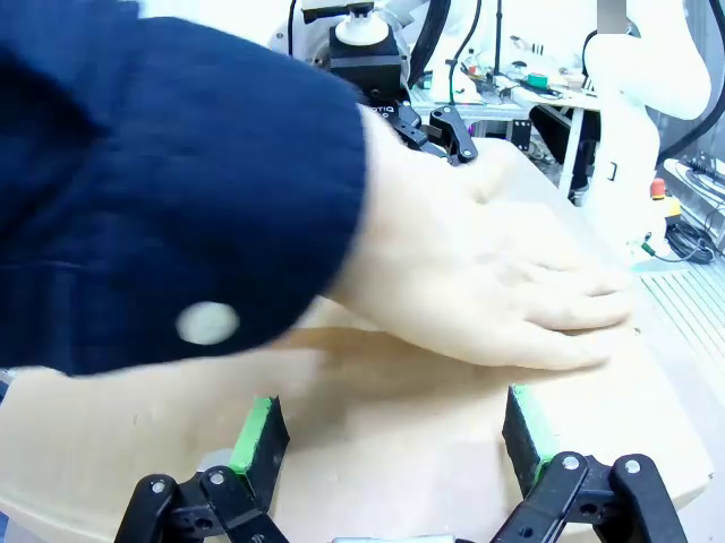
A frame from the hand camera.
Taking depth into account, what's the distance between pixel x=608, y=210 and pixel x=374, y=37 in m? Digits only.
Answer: 0.556
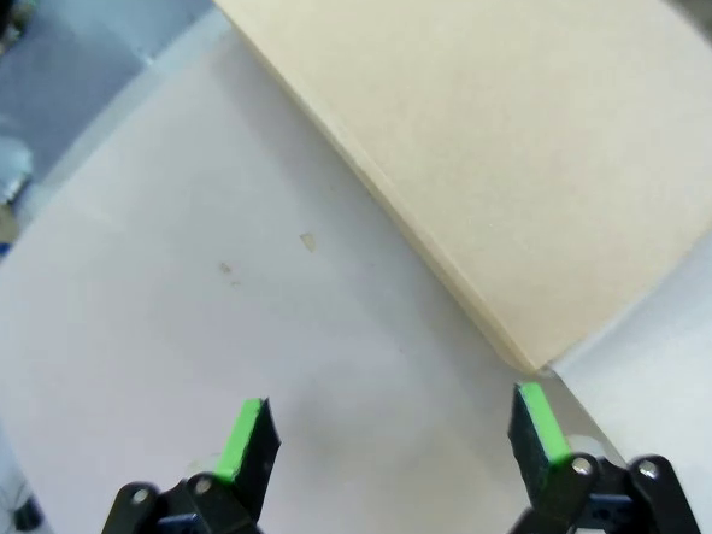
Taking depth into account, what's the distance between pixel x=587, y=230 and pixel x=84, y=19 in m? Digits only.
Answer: 2.218
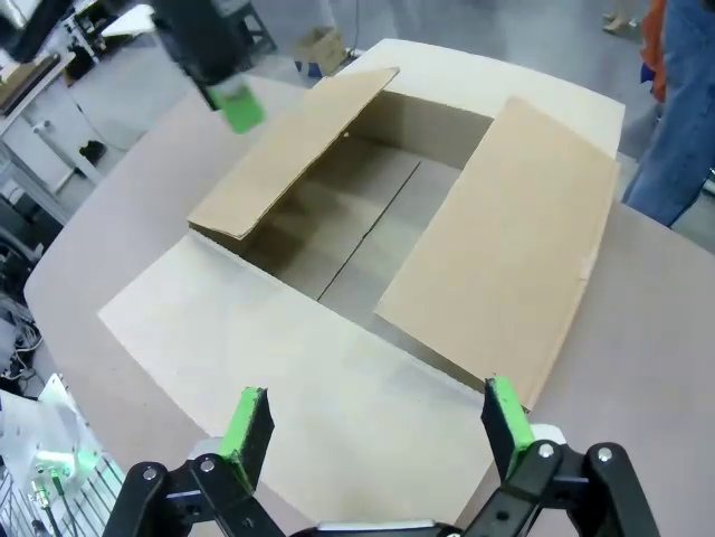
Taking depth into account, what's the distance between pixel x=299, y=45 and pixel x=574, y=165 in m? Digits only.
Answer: 1.979
